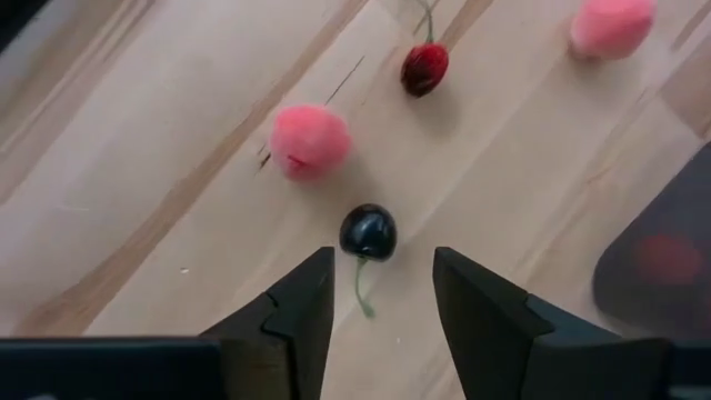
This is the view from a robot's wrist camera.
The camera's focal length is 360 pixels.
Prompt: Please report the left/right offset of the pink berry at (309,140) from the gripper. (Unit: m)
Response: 0.029 meters left.

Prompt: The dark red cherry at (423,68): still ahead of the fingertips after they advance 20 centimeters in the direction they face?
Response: No.

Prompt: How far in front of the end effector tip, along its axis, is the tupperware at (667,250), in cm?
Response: 5.9 centimeters.

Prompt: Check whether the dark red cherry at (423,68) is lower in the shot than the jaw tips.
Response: No.

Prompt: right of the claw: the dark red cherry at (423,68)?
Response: Yes.

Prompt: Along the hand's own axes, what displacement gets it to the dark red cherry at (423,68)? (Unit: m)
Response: 0.018 meters right, then 0.057 meters up, then 0.066 meters forward.

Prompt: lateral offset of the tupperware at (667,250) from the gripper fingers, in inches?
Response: 5.5 inches right.

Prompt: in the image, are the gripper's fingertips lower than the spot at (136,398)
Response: No.

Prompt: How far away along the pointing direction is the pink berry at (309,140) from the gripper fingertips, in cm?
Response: 3.9 centimeters.

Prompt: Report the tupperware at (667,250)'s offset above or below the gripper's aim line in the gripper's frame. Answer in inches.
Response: 1.0 inches down.

